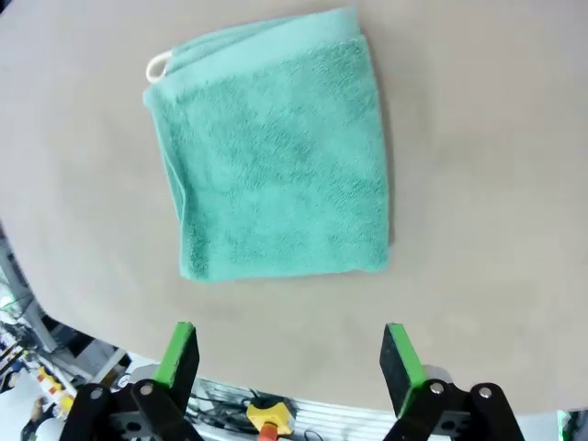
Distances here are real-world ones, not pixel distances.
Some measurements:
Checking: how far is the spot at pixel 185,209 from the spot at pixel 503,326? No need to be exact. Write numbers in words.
twelve inches
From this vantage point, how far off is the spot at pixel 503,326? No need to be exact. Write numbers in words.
ten inches
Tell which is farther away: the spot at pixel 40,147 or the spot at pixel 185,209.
the spot at pixel 40,147
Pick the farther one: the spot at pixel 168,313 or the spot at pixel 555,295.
the spot at pixel 168,313
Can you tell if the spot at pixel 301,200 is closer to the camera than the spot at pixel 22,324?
yes
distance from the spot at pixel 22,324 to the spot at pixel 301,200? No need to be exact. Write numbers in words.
sixty-eight inches
